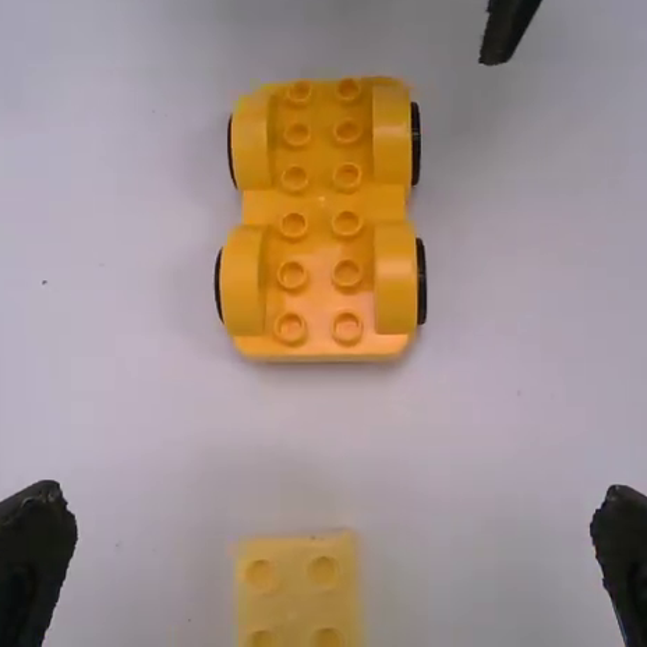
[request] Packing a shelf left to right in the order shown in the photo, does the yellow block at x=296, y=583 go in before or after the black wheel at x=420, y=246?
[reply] before
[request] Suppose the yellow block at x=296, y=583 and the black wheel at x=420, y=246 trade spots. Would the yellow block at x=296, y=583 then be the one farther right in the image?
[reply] yes
